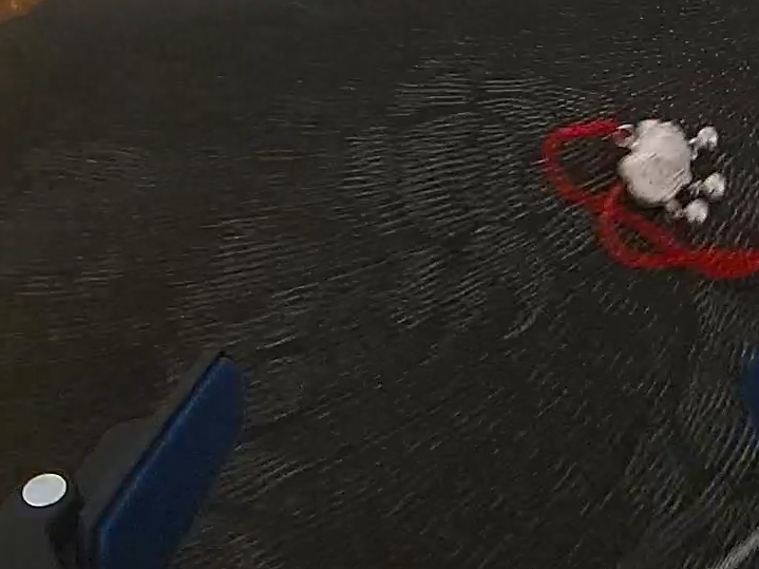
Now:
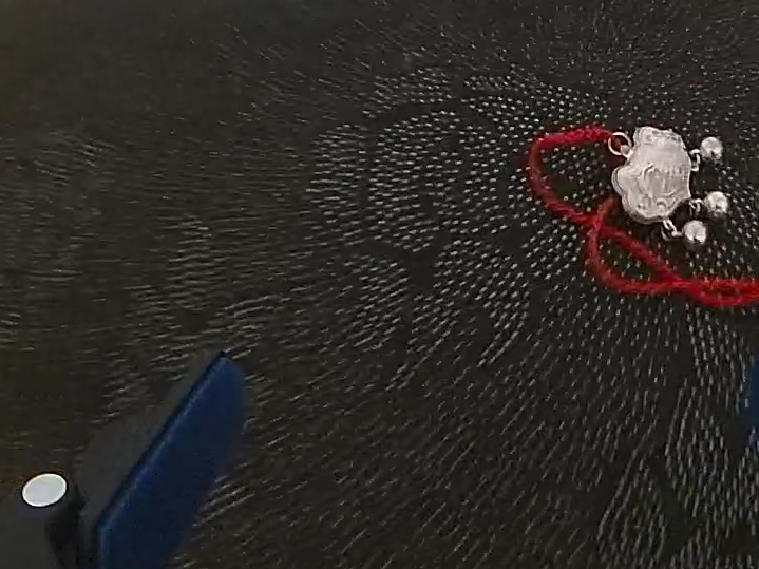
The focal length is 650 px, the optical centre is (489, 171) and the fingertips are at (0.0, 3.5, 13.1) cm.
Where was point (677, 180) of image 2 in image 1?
[678, 166]
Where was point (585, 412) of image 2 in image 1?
[604, 376]
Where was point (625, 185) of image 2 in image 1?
[631, 172]
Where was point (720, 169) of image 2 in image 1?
[716, 156]
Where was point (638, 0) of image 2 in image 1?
[635, 6]
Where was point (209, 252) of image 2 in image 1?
[249, 247]
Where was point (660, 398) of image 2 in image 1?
[671, 361]
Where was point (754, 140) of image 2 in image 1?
[746, 129]
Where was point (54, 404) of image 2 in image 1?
[103, 396]
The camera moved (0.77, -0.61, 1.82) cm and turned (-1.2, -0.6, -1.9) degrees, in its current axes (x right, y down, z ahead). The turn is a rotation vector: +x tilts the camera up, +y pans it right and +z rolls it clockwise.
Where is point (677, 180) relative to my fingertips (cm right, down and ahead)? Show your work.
Same point in image 1: (678, 166)
Lens distortion: small
With the camera's turn undone = (678, 166) rotated by (1.2, 0.6, 1.9) degrees = (686, 159)
Parallax in y = 159 - 180 = -21 px
Pixels from centre = 159 - 171 = -12 px
Depth = (focal length * move down - pixels from centre * move ahead) / parallax = (650 * (-0.61) - (-12) * 1.82) / (-21) = (-396.5 - (-21.84)) / (-21) = -374.66 / (-21) = 17.8 cm
Right of the camera ~ 5.3 cm
Down from the camera ~ 0.2 cm
From the fingertips = (right, down, depth) - fingertips = (5.3, 0.2, 17.8) - (0.0, 3.5, 13.1) = (5.3, -3.3, 4.7) cm
If I closed now, would that point be between the fingertips? no
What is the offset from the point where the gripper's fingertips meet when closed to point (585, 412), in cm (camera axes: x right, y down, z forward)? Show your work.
Same point in image 1: (604, 376)
Lens distortion: small
With the camera's turn undone = (604, 376) rotated by (1.2, 0.6, 1.9) degrees = (604, 365)
Parallax in y = 365 - 412 = -47 px
Pixels from centre = 365 - 171 = 194 px
Depth = (focal length * move down - pixels from centre * move ahead) / parallax = (650 * (-0.61) - 194 * 1.82) / (-47) = (-396.5 - 353.08) / (-47) = -749.58 / (-47) = 15.9 cm
Right of the camera ~ 2.5 cm
Down from the camera ~ 6.2 cm
From the fingertips = (right, down, depth) - fingertips = (2.5, 6.2, 15.9) - (0.0, 3.5, 13.1) = (2.5, 2.7, 2.8) cm
If I closed now, would that point be between the fingertips? no
